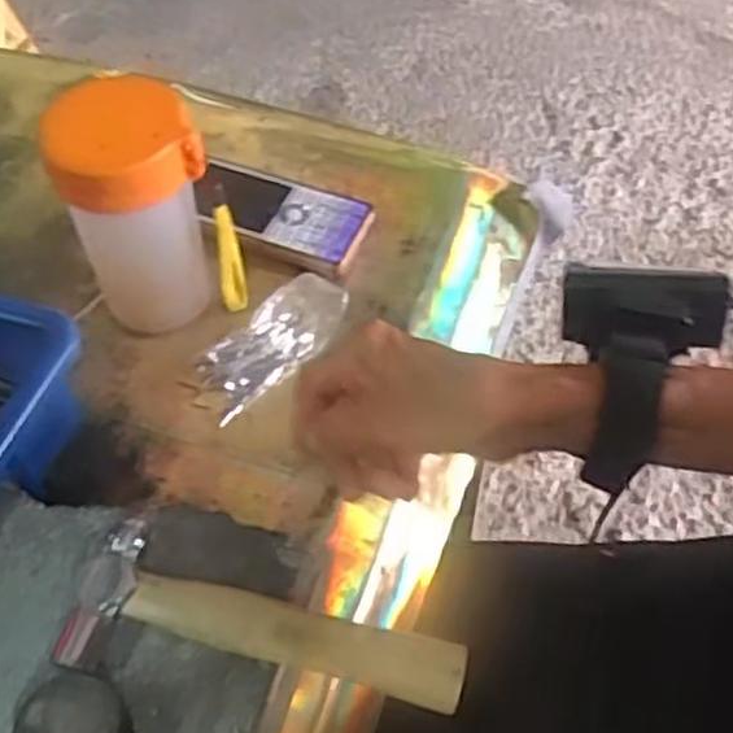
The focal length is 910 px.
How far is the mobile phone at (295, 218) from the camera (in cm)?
56.3
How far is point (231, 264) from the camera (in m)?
0.492
